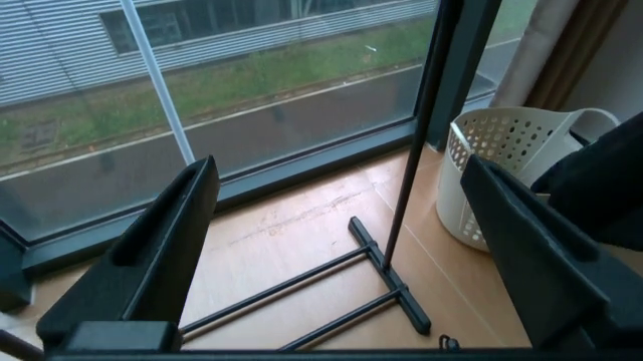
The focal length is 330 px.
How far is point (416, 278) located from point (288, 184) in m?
0.55

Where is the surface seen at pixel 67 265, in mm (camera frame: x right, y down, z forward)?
(-778, 264, 1007)

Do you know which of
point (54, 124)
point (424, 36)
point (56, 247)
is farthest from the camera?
point (424, 36)

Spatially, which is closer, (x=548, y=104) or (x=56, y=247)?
(x=56, y=247)

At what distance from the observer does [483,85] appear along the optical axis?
1.45m

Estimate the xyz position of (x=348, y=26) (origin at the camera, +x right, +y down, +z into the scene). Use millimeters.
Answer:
(91, -469, 991)

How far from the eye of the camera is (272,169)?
3.998ft

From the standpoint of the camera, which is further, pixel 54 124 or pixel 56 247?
pixel 56 247

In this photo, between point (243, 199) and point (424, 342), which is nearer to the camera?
point (424, 342)

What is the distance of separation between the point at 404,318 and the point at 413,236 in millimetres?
281

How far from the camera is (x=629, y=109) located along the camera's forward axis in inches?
43.98

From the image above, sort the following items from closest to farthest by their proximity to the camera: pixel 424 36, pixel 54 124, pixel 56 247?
pixel 54 124
pixel 56 247
pixel 424 36

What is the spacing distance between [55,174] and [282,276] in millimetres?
701

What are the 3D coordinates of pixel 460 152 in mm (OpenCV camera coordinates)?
(383, -75, 877)

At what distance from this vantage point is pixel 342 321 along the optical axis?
87.6cm

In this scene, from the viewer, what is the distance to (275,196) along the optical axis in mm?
1206

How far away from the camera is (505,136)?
3.584 feet

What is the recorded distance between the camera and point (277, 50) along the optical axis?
3.105 feet

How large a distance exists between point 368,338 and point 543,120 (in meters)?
0.84

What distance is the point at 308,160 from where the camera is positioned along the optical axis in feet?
4.08

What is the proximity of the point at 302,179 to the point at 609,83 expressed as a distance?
3.753 ft

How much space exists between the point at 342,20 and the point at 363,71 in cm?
21.4

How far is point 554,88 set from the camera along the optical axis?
44.00 inches
